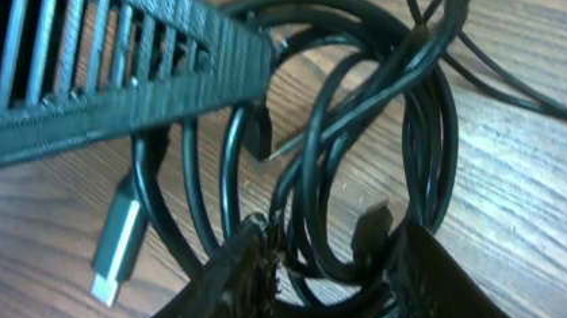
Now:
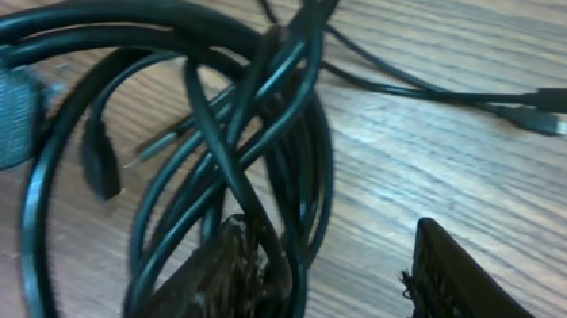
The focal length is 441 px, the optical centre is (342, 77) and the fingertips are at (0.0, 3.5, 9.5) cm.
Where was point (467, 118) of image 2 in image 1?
out of view
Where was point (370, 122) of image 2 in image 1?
[493, 133]
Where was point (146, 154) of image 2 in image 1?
[284, 149]
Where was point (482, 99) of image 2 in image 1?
out of view
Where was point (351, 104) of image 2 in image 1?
[475, 114]
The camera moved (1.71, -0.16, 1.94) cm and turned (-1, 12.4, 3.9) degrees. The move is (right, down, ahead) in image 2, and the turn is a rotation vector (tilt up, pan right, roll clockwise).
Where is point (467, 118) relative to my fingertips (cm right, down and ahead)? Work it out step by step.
In image 1: out of view, so can't triangulate
Depth ≈ 25.2 cm
Right of the camera = (x - centre x) * depth / focal length = (467 - 342) * 25.2 / 441 = 7.1 cm
Down from the camera = (y - centre y) * depth / focal length = (118 - 77) * 25.2 / 441 = 2.3 cm
Offset = (right, down, depth) - fingertips = (7.1, 2.3, 25.2) - (0.0, 3.5, 9.5) = (7.1, -1.2, 15.7) cm
Would closing now pinch that exact spot? no
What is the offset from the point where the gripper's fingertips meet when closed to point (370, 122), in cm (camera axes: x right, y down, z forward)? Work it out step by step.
In image 1: (493, 133)
Lens distortion: small
Corrected for the turn = (493, 133) rotated by (1, -12.4, -3.9) degrees = (395, 116)
Shift in x = 395 - 370 = 25 px
Pixels from centre = 395 - 342 = 53 px
Depth = (focal length * move right - pixels from centre * move ahead) / shift = (441 * 1.71 - 53 * 1.94) / 25 = (754.11 - 102.82) / 25 = 651.29 / 25 = 26.1 cm
Right of the camera = (x - centre x) * depth / focal length = (370 - 342) * 26.1 / 441 = 1.7 cm
Down from the camera = (y - centre y) * depth / focal length = (122 - 77) * 26.1 / 441 = 2.7 cm
Offset = (right, down, depth) - fingertips = (1.7, 2.7, 26.1) - (0.0, 3.5, 9.5) = (1.7, -0.8, 16.6) cm
Would closing now pinch that exact spot? no
